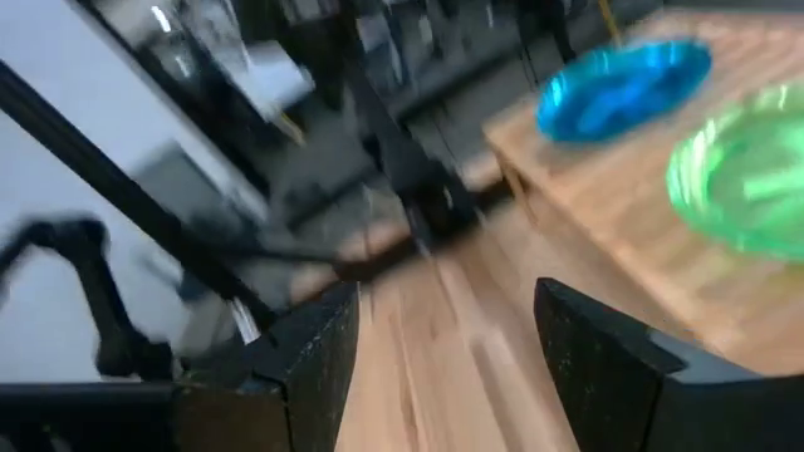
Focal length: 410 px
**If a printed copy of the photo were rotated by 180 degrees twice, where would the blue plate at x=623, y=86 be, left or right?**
right

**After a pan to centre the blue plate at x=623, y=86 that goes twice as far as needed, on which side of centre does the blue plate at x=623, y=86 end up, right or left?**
left

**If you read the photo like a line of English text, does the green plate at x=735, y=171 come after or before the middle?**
after

